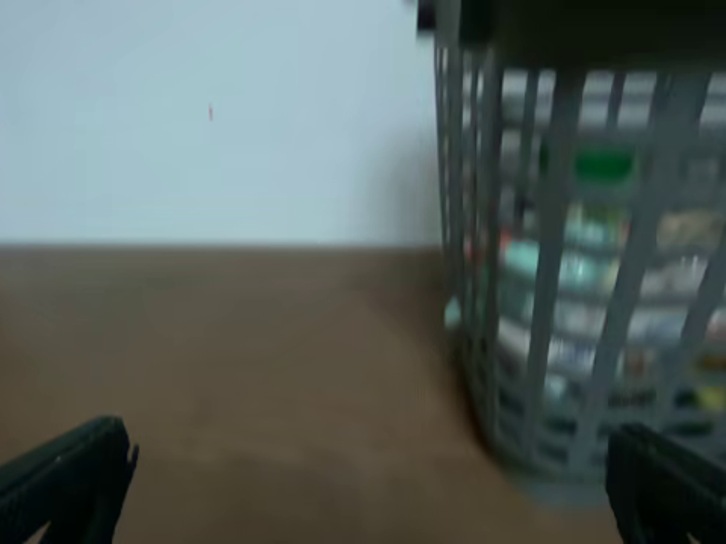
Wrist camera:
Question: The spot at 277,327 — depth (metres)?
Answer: Estimated at 0.470 m.

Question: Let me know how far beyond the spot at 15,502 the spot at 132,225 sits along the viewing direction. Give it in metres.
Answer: 0.575 m, approximately.

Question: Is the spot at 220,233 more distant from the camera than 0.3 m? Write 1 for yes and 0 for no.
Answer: 1

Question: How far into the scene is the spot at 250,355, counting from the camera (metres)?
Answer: About 0.428 m from the camera.

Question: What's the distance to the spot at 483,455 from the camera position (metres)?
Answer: Its depth is about 0.325 m.

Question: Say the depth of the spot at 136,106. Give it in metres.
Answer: Depth: 0.569 m.

